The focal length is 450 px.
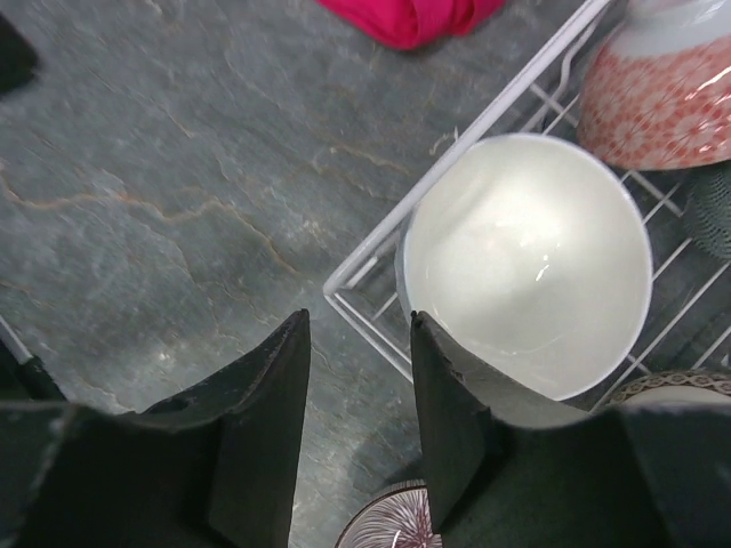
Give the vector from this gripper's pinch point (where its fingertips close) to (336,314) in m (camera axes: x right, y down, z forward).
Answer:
(-0.018, 0.010, 0.157)

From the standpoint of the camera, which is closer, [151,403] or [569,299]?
[569,299]

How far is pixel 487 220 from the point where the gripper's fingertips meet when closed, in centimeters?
11.4

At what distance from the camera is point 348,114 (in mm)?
310

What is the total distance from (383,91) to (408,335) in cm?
17.0

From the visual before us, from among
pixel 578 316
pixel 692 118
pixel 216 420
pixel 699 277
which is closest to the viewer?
pixel 216 420

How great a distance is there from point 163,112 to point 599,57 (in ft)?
0.907

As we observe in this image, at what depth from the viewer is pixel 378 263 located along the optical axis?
12.05 inches

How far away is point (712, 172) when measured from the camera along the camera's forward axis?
217 millimetres

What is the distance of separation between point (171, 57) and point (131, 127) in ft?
0.188

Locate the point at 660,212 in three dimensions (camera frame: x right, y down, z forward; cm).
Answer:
(20.2, -4.3, 30.2)

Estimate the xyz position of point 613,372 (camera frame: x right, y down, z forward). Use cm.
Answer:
(16.8, 6.6, 29.9)

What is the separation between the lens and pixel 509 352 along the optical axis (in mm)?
225

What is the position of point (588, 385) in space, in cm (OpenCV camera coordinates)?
(9.9, 4.9, 19.7)

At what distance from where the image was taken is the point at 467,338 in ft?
0.760

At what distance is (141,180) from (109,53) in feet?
0.316

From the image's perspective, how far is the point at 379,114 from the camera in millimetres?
309

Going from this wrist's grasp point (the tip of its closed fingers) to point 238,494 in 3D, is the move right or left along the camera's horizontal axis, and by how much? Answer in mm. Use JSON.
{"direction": "left", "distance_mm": 17}

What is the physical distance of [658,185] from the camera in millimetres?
302

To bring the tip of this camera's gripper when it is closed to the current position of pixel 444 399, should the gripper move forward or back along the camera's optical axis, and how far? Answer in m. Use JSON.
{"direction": "back", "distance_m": 0.064}

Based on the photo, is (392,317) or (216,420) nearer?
(216,420)

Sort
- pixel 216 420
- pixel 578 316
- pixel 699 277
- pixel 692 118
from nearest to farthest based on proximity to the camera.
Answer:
1. pixel 216 420
2. pixel 692 118
3. pixel 578 316
4. pixel 699 277

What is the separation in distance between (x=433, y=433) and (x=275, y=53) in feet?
0.978

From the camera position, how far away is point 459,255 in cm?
23.7

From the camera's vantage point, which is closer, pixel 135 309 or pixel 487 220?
pixel 487 220

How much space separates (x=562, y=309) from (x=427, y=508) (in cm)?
13.6

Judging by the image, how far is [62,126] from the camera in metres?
0.316
